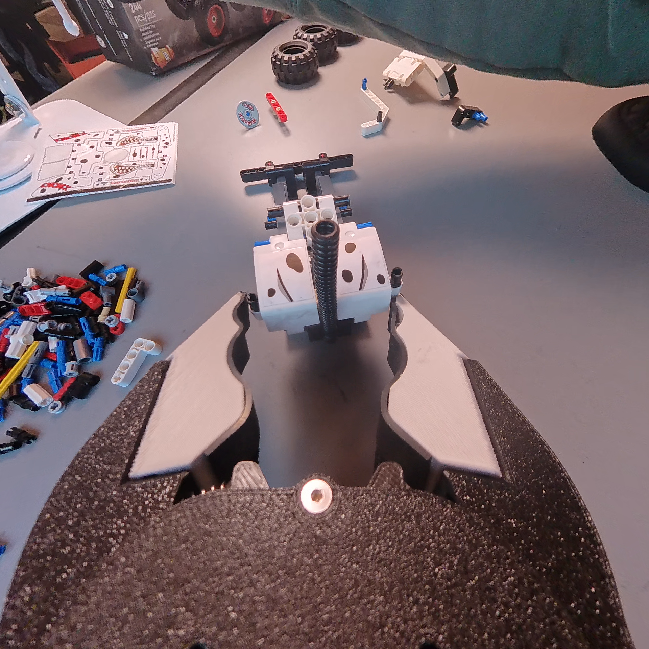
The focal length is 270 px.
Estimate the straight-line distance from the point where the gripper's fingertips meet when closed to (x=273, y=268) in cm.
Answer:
4.1

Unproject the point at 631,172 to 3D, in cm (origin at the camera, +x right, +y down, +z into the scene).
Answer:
(25.8, -12.7, 22.9)

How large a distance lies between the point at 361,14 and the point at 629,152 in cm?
24.4

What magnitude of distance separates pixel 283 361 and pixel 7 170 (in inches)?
13.37

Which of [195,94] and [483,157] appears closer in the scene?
[483,157]

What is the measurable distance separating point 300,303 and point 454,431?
7.5 centimetres

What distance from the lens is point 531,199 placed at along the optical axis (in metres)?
0.228

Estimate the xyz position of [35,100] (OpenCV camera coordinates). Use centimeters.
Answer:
(-166.0, -128.9, 156.4)

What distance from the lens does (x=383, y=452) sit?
8.0 cm

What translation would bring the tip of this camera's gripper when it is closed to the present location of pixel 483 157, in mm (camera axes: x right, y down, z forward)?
(149, -142, 102)

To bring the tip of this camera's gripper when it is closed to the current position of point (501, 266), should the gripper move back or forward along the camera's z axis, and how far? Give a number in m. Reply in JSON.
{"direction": "forward", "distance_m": 0.048}

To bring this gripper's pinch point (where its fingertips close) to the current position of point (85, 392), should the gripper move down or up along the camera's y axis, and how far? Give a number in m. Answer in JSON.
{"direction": "down", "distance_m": 0.057}

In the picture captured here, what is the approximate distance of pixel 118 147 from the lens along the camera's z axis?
282mm

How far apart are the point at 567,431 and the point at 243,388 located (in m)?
0.177

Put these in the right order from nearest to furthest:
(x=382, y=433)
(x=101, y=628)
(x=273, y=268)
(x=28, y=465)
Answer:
(x=101, y=628) < (x=382, y=433) < (x=273, y=268) < (x=28, y=465)

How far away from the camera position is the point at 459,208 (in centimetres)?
22.8

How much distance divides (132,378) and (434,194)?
0.272 meters

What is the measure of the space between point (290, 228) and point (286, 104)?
28.1cm

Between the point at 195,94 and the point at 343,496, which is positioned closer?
the point at 343,496

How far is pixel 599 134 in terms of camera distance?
25.1cm

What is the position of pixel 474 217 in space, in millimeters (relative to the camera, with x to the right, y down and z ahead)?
(123, -87, 223)

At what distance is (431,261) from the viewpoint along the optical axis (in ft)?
0.675

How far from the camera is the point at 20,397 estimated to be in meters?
0.168

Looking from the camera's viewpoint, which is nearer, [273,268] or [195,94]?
[273,268]

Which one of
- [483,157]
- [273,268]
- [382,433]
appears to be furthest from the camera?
[483,157]

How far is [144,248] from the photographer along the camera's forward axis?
0.225 m

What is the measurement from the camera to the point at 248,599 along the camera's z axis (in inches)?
1.58
